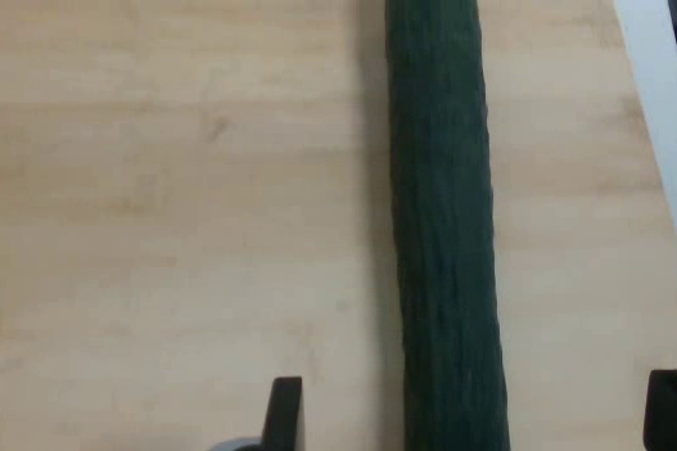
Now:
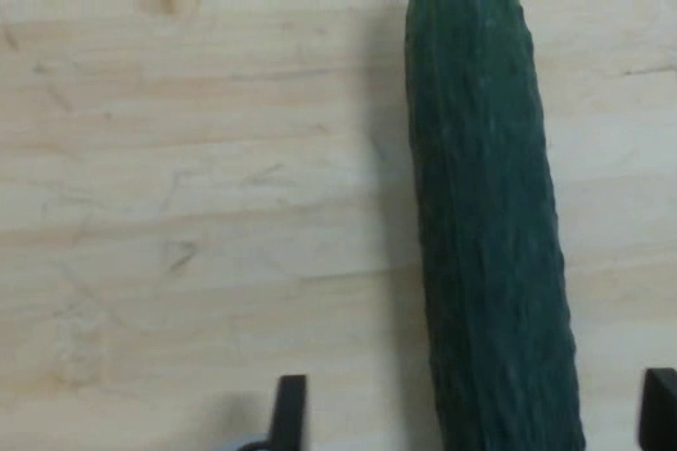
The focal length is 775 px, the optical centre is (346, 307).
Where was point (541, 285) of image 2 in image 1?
[468, 148]
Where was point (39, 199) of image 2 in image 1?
[114, 82]
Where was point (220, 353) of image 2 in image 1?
[241, 196]
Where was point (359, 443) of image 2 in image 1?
[337, 262]
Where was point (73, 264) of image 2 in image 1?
[138, 128]
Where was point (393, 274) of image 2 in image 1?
[369, 152]
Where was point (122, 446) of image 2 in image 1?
[171, 250]
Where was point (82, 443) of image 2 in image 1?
[143, 246]
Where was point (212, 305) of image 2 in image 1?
[236, 163]
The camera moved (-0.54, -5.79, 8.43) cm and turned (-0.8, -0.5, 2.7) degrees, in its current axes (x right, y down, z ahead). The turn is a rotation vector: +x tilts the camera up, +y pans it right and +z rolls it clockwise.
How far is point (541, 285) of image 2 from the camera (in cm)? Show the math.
Same point in image 1: (468, 148)
Lens distortion: small
Corrected for the turn = (468, 148) rotated by (0.8, 0.5, -2.7) degrees = (467, 131)
Disparity in y = 131 − 285 = -154 px
Pixels from centre = 131 − 307 = -176 px
Depth = (focal length × move down − pixels from centre × move ahead) / disparity = (775 × (-5.79) − (-176) × 8.43) / (-154) = (-4487.25 − (-1483.68)) / (-154) = -3003.57 / (-154) = 19.5 cm
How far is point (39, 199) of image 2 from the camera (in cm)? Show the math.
Same point in image 1: (114, 82)
Lens distortion: small
Corrected for the turn = (114, 82) rotated by (0.8, 0.5, -2.7) degrees = (110, 82)
Disparity in y = 82 − 199 = -117 px
Pixels from centre = 82 − 307 = -225 px
Depth = (focal length × move down − pixels from centre × move ahead) / disparity = (775 × (-5.79) − (-225) × 8.43) / (-117) = (-4487.25 − (-1896.75)) / (-117) = -2590.5 / (-117) = 22.1 cm
